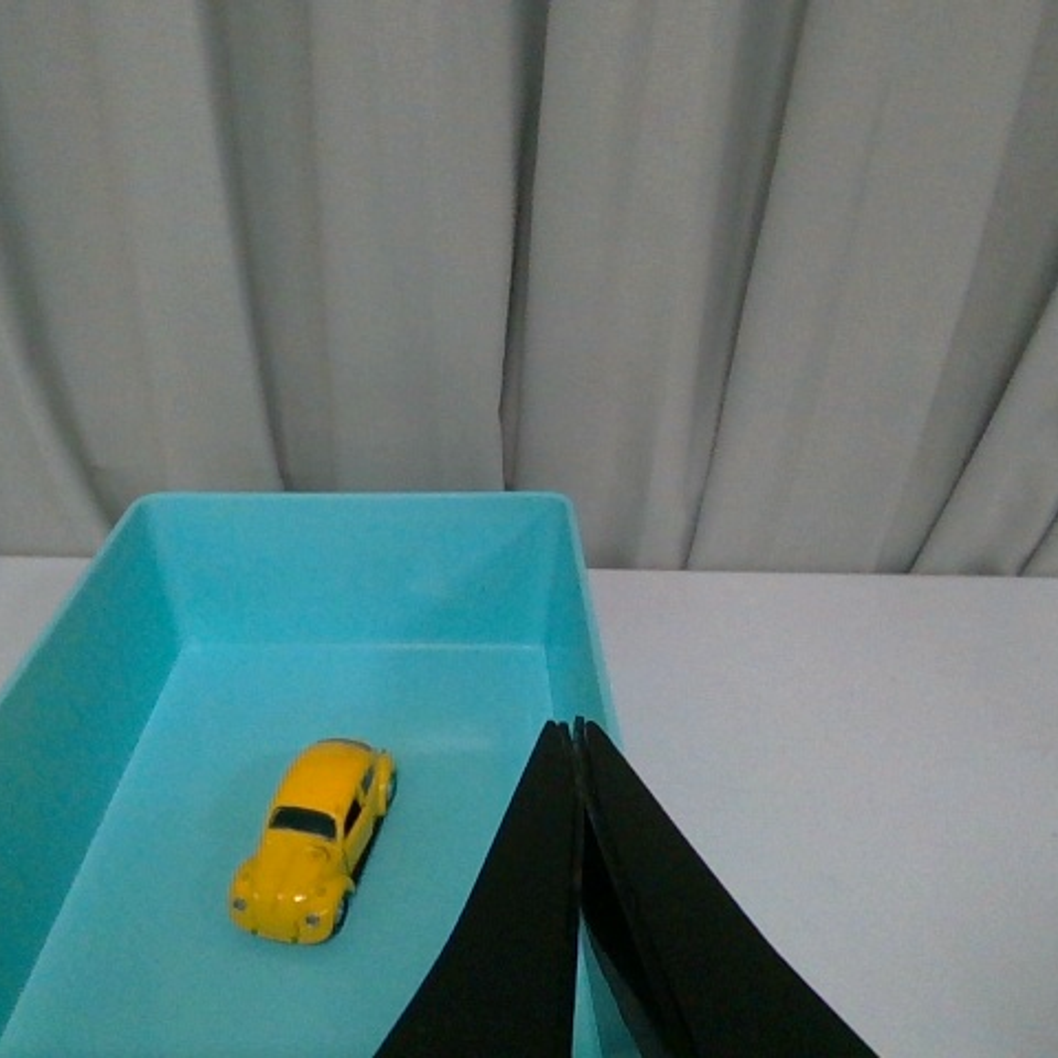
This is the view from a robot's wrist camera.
Query: I'm about to grab the toy at [292, 891]. How wide is it? Use mm. Reply in plain English.
Result: 42 millimetres, roughly.
Query: Longest side of the toy at [292, 891] — how long? Use mm. Reply in plain English.
Result: Roughly 88 millimetres at its longest.
